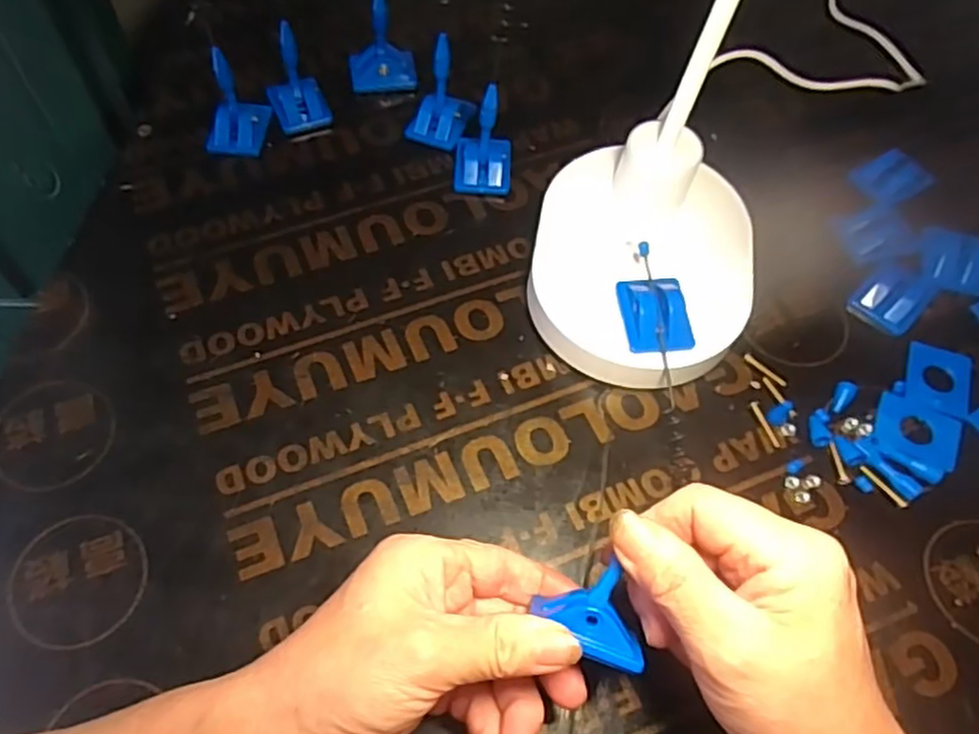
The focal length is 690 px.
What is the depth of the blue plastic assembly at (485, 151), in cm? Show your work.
Opposite edges: (490, 83), (486, 195)
Actual span ≈ 6.8 cm
Apparent span = √((490 - 486)² + (195 - 83)²) = 112 px
Distance = focal length × actual span / apparent span = 690 × 6.8 / 112 = 41.9 cm
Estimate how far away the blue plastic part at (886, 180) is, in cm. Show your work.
Opposite edges: (849, 174), (933, 180)
Actual span ≈ 5.3 cm
Apparent span = √((933 - 849)² + (180 - 174)²) = 84 px
Distance = focal length × actual span / apparent span = 690 × 5.3 / 84 = 43.5 cm
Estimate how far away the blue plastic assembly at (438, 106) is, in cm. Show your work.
Opposite edges: (446, 34), (409, 139)
Actual span ≈ 7.0 cm
Apparent span = √((446 - 409)² + (139 - 34)²) = 111 px
Distance = focal length × actual span / apparent span = 690 × 7.0 / 111 = 43.5 cm
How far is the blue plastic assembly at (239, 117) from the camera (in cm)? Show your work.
Opposite edges: (218, 47), (213, 154)
Actual span ≈ 6.7 cm
Apparent span = √((218 - 213)² + (154 - 47)²) = 107 px
Distance = focal length × actual span / apparent span = 690 × 6.7 / 107 = 43.2 cm
